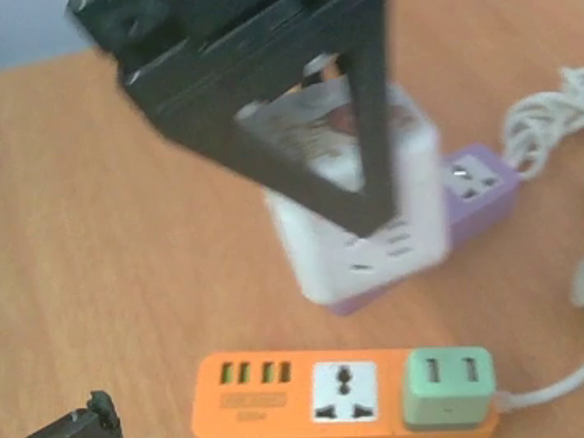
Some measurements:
<question>If the two vertical halves of the frame changed places, would the green adapter be found to the left of the centre line?
Options: yes | no</question>
<answer>yes</answer>
<question>In image pixel coordinates, with x growing rightward, does the green adapter have a larger x value than the orange power strip?
Options: yes | no</question>
<answer>yes</answer>
